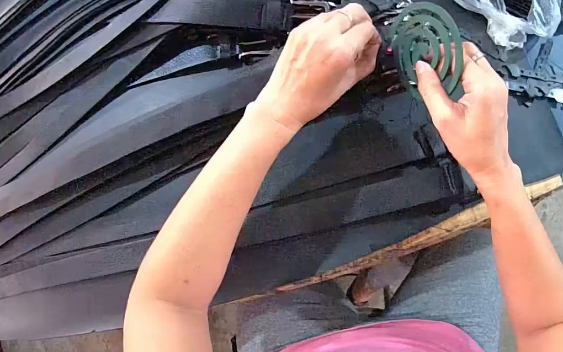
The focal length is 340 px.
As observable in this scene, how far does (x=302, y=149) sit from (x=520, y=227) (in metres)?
0.240

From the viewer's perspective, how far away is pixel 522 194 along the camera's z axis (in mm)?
248

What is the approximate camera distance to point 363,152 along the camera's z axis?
361mm

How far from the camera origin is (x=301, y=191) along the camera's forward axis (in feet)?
1.215

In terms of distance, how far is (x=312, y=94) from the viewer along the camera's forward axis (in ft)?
0.911

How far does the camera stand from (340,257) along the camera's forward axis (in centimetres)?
36.1

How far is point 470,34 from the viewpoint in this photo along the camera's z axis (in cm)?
36.1

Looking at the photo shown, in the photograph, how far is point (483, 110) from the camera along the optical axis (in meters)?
0.226

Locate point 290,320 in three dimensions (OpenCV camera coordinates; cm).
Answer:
(0.4, 19.0, 42.4)

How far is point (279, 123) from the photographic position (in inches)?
11.28

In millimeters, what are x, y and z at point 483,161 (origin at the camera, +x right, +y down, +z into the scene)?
(164, -11, 244)

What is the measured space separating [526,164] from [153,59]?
19.27 inches

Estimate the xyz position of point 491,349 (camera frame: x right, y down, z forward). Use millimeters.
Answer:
(281, 256, 369)

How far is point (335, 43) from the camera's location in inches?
9.92
